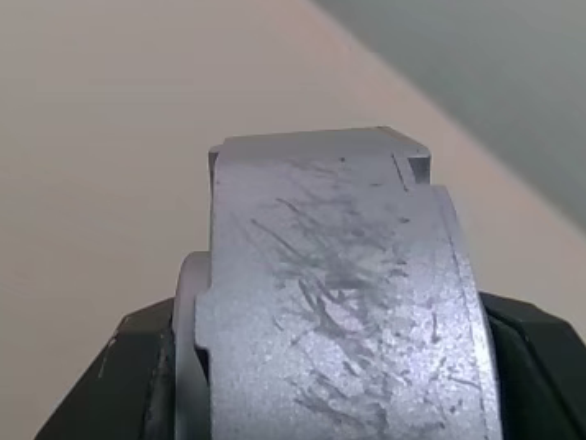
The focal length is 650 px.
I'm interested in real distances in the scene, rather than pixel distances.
The estimated distance from point (110, 371) to point (448, 242) is 4.5 cm.
Looking through the camera, point (337, 427) is about 6.8 cm away.
A string stretched from point (360, 366) to point (233, 347) would measure 1.4 cm.
Point (448, 242) is at a depth of 8.3 cm.
The straight-line distance between point (337, 427) and point (270, 394) is 0.8 cm.
Measured from the camera, point (568, 422) is 6.8 cm away.
